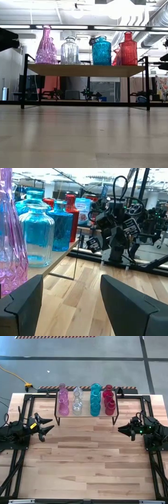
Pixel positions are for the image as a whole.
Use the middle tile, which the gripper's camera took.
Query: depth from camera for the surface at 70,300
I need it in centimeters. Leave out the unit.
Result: 43.1
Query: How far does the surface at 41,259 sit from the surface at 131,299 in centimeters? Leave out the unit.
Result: 20.2
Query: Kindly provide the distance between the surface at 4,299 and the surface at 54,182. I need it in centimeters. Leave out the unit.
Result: 491.1
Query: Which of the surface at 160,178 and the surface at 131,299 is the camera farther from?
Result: surface at 160,178
